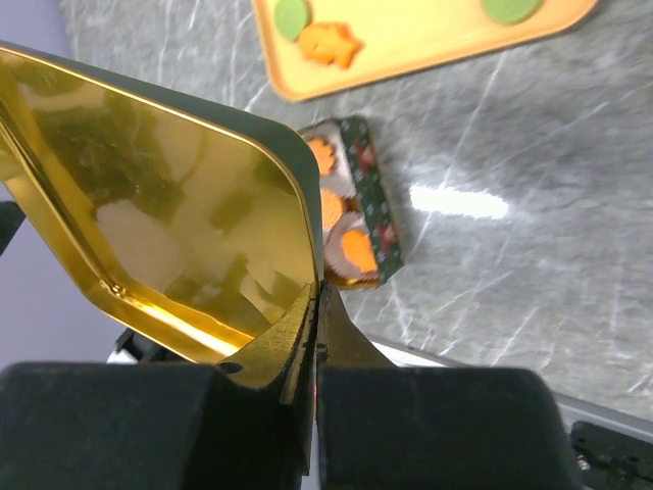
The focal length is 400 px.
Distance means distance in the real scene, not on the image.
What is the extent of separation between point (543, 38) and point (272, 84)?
26.3cm

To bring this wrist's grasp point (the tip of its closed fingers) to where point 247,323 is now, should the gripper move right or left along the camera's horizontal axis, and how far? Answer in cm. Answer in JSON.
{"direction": "left", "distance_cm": 4.3}

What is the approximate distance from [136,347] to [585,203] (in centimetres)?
54.8

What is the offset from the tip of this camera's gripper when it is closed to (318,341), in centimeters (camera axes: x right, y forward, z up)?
(0.2, -5.7, -0.4)

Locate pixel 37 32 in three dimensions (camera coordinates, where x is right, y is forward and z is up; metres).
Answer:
(-0.471, 0.630, 0.334)

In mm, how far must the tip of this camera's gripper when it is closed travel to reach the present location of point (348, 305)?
356

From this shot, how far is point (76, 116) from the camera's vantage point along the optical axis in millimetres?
164

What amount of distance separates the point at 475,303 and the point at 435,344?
7.5 centimetres

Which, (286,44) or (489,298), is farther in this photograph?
(286,44)

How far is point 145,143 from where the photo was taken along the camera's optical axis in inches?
6.16

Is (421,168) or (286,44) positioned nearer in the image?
(421,168)

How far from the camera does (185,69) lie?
524 millimetres

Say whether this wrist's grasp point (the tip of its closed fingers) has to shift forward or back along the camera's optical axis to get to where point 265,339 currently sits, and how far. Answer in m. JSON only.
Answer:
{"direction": "back", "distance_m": 0.056}

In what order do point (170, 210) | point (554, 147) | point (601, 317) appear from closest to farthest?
point (170, 210) < point (554, 147) < point (601, 317)

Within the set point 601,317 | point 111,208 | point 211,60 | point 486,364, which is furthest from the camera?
point 211,60

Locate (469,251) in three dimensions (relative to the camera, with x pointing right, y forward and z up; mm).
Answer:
(131, 388, -9)

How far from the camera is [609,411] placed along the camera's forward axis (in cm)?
36.3

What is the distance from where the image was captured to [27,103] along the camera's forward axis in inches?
6.70

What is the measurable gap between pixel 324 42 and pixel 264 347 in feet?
1.190

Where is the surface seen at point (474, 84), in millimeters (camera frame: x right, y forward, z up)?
(119, 336, 133)

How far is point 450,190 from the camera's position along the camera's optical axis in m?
0.378

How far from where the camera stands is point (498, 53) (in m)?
0.319

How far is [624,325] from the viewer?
0.332 metres

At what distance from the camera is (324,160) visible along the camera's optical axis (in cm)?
42.5

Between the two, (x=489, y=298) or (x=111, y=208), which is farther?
(x=489, y=298)

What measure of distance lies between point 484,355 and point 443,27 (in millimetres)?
316

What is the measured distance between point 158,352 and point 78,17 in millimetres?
531
